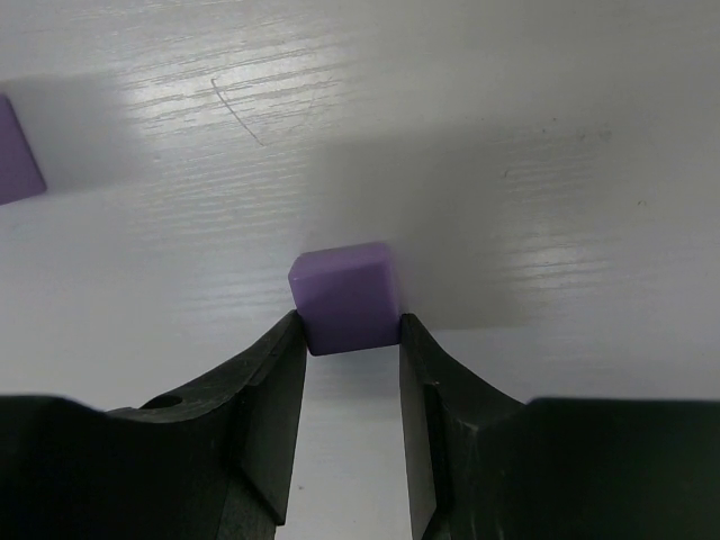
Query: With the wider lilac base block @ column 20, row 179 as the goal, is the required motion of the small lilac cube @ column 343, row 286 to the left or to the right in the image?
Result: left
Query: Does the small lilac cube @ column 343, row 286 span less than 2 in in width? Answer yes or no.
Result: Yes.
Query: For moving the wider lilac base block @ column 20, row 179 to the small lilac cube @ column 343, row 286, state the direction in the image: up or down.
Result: down
